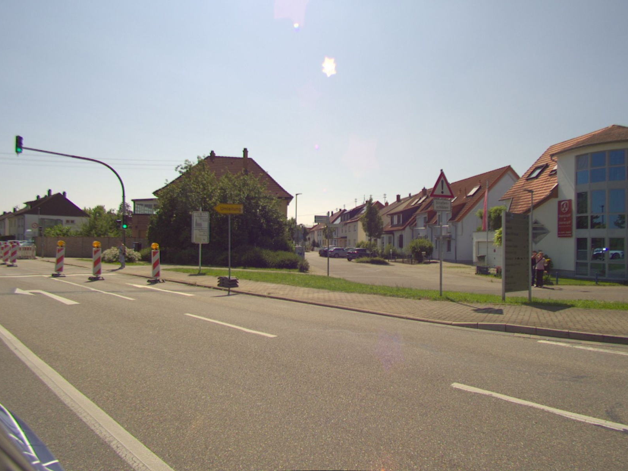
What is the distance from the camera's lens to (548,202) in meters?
26.2

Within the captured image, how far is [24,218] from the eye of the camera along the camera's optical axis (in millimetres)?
72341

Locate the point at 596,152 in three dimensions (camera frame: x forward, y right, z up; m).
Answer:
(23.36, 17.35, 4.93)

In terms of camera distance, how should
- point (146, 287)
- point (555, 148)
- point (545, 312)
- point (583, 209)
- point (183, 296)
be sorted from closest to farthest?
point (545, 312)
point (183, 296)
point (146, 287)
point (583, 209)
point (555, 148)

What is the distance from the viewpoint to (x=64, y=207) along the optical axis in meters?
76.2

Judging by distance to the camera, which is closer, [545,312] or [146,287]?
[545,312]

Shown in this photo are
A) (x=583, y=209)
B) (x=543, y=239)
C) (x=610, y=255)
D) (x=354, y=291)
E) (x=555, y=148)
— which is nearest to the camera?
(x=354, y=291)

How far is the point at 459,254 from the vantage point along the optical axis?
39078mm

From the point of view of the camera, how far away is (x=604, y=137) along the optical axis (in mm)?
24300

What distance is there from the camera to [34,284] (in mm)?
14810

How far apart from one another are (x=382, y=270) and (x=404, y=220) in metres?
22.7

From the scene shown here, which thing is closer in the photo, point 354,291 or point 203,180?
point 354,291

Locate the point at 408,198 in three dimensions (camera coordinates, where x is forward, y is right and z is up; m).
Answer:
(62.77, 15.30, 5.77)

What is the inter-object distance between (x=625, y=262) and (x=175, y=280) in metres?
24.8

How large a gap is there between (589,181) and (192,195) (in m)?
29.3

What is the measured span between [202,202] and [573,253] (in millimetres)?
26755

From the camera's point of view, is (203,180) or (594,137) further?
(203,180)

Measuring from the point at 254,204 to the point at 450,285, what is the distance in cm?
1812

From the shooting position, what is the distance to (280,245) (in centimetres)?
3157

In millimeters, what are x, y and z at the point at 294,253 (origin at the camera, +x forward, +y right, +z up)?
(32264, -1582, -1453)

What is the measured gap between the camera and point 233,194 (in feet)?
102

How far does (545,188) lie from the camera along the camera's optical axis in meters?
27.1

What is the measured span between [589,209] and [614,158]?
3.18 m
